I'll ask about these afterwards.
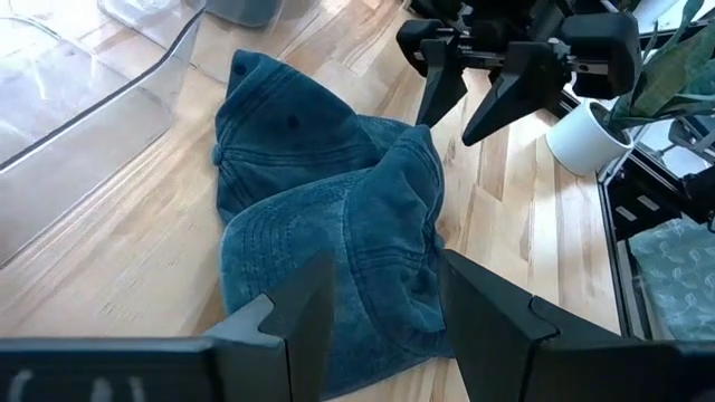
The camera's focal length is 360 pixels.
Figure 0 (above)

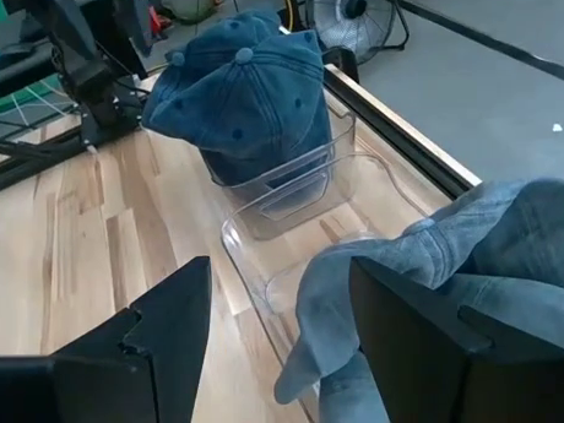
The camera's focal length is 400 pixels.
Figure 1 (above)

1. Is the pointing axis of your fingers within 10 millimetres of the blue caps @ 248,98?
no
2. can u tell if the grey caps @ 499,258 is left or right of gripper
right
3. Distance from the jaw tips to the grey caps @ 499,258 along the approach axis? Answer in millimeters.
roughly 119 millimetres
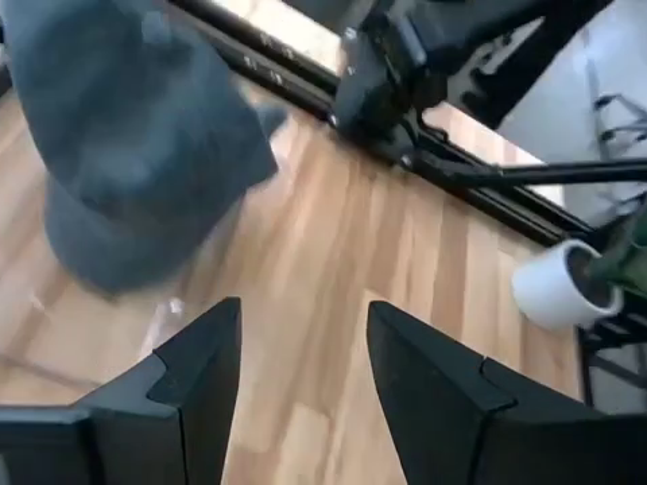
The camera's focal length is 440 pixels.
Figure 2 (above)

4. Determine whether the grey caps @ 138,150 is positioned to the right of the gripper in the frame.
no
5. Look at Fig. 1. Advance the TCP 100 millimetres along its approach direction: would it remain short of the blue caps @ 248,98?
yes
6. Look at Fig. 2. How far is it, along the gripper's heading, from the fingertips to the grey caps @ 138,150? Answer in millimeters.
roughly 181 millimetres
